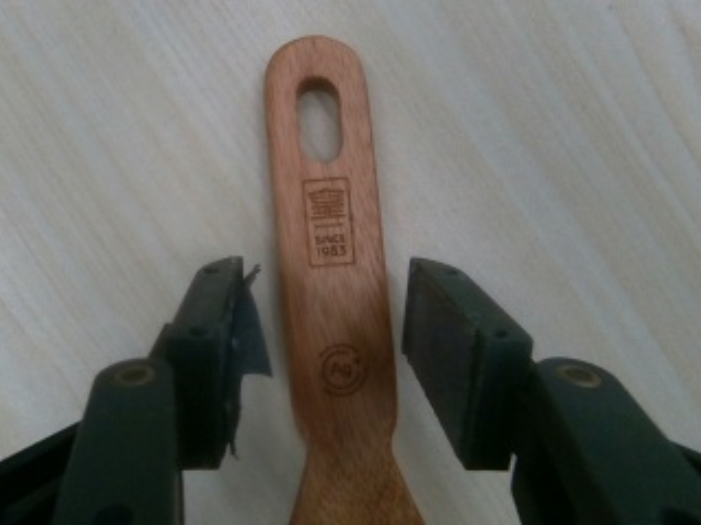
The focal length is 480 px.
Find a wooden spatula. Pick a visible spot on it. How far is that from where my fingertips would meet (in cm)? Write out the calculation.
Where the fingertips would meet: pixel (319, 289), depth ≈ 11.2 cm
Wooden spatula: pixel (331, 252), depth ≈ 11.5 cm
Ahead = object depth - fingertip depth = 11.5 - 11.2 = 0.3 cm
Right of the fingertips ≈ 0.3 cm
Down from the fingertips ≈ -0.9 cm
Straight-line distance = sqrt(ahead^2 + right^2 + down^2) = sqrt(0.3^2 + 0.3^2 + (-0.9)^2) = 1.0 cm
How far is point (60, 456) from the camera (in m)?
0.07
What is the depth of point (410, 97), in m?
0.12
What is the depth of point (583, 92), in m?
0.13
